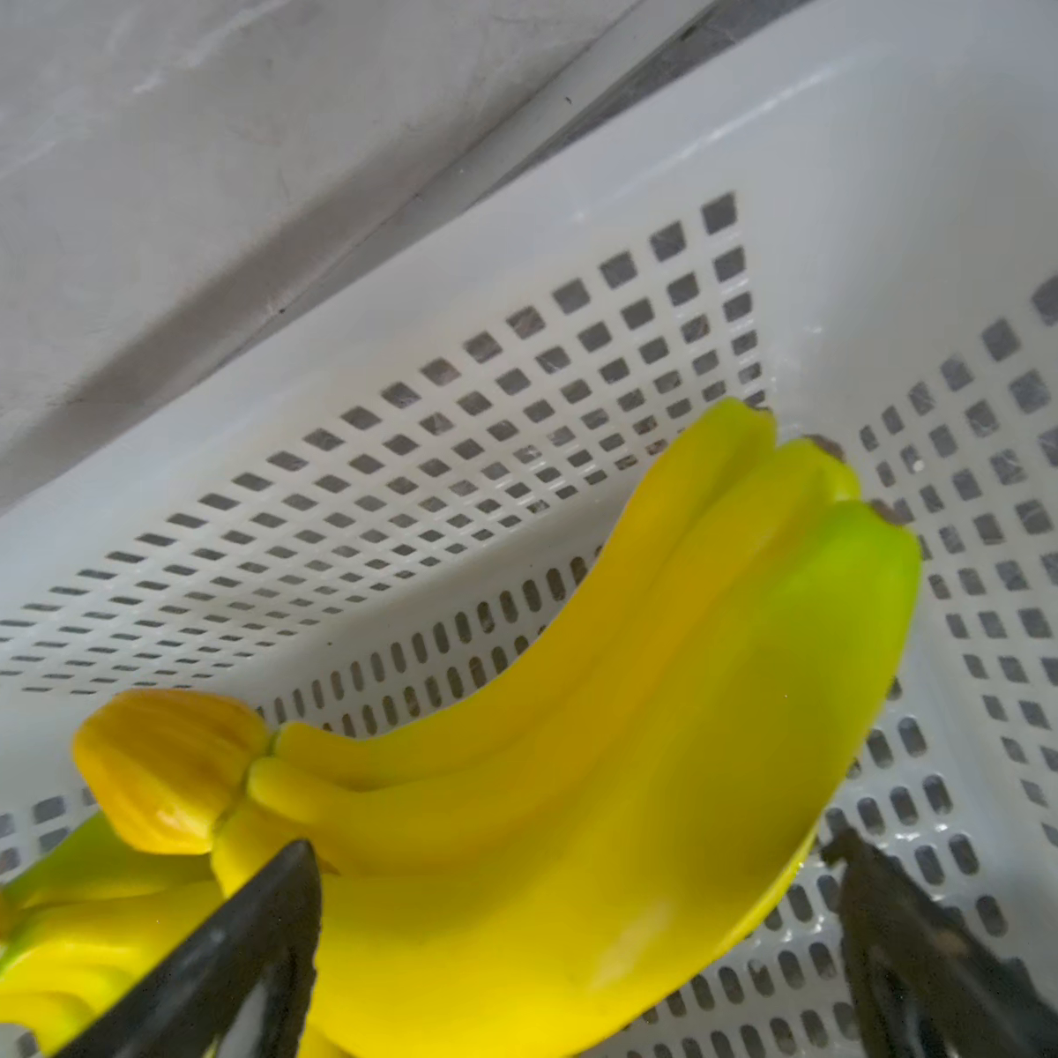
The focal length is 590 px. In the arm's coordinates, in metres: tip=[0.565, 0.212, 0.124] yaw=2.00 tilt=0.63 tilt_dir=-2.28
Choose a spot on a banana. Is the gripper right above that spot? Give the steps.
Banana: pixel (411, 828)
Spot straight below the gripper: (610, 840)
Error right in the image ~ -0.049 m
Error up in the image ~ -0.007 m, after correcting for the viewing angle (in raw pixels, the point is above the landing spot)
Image right, in the arm's axes = (cos(yaw), sin(yaw)) = (cos(2.00), sin(2.00)) = (-0.416, 0.909)
Image up, in the arm's axes = (-sin(yaw), cos(yaw)) = (-0.909, -0.416)
Move = error right * image right + error up * image up = -0.049 * (-0.416, 0.909) + (-0.007) * (-0.909, -0.416) = (0.027, -0.042) m
New position = tip + move = (0.565, 0.212) + (0.027, -0.042) = (0.592, 0.170) m
Distance to move = sqrt(0.027**2 + (-0.042)**2) = 0.050 m
Lined up (within 0.02 m)? 0.050 >= 0.02, so no
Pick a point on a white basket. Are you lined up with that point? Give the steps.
White basket: pixel (916, 229)
Spot straight below the gripper: (610, 840)
Error right in the image ~ 0.056 m
Error up in the image ~ 0.105 m
Image right, in the arm's axes = (cos(yaw), sin(yaw)) = (cos(2.00), sin(2.00)) = (-0.416, 0.909)
Image up, in the arm's axes = (-sin(yaw), cos(yaw)) = (-0.909, -0.416)
Move = error right * image right + error up * image up = 0.056 * (-0.416, 0.909) + 0.105 * (-0.909, -0.416) = (-0.119, 0.007) m
New position = tip + move = (0.565, 0.212) + (-0.119, 0.007) = (0.446, 0.219) m
Distance to move = sqrt((-0.119)**2 + 0.007**2) = 0.119 m
Lined up (within 0.02 m)? 0.119 >= 0.02, so no
